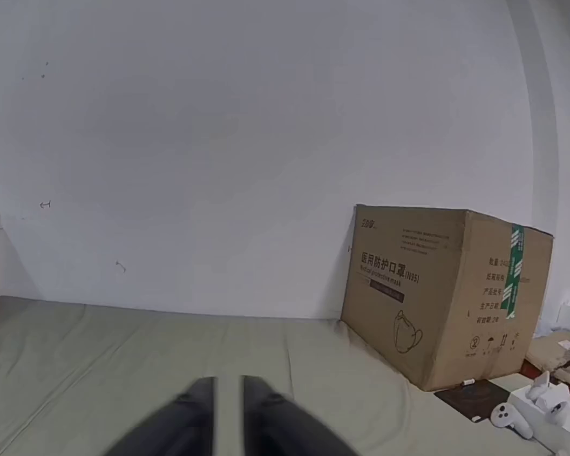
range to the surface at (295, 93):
117 centimeters
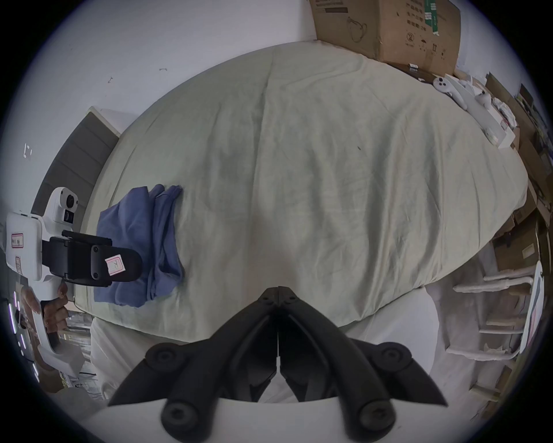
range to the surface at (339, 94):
24 centimeters
